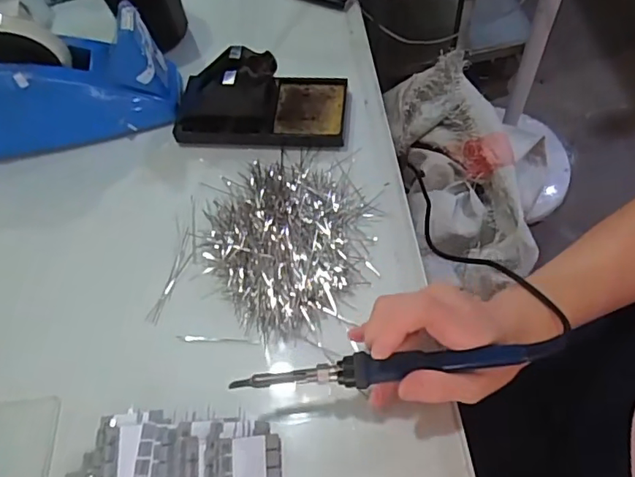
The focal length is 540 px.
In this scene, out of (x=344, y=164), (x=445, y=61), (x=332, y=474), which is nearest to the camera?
(x=332, y=474)

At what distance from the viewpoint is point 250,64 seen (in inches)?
18.44

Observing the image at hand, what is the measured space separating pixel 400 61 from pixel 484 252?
26.03 inches

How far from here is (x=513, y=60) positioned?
4.775ft

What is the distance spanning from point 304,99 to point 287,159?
7.0 cm

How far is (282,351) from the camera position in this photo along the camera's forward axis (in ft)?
1.38

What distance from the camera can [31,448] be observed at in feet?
1.35

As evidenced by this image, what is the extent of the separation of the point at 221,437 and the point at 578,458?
0.28 metres

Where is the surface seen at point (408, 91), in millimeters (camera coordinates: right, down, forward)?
(166, -269, 942)

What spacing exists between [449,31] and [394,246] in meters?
1.14

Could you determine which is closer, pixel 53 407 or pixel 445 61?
pixel 53 407

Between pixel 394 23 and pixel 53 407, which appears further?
pixel 394 23

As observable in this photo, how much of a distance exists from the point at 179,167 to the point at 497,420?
1.170ft

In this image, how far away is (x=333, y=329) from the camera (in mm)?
426

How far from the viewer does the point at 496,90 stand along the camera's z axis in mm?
1522

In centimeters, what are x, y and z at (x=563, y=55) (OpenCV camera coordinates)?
(76.1, -56.4, 155.1)

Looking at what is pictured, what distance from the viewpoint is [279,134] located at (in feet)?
1.61

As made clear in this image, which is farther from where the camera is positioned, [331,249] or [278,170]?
[278,170]

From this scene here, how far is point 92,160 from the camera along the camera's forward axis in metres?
0.52

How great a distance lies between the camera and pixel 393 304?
0.36 m

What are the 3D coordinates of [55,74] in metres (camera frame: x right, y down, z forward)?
(-0.226, -0.143, 0.474)

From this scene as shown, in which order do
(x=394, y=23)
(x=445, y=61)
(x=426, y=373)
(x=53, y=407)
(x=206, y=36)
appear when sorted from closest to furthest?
(x=426, y=373) → (x=53, y=407) → (x=206, y=36) → (x=445, y=61) → (x=394, y=23)

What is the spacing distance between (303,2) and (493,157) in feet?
1.50
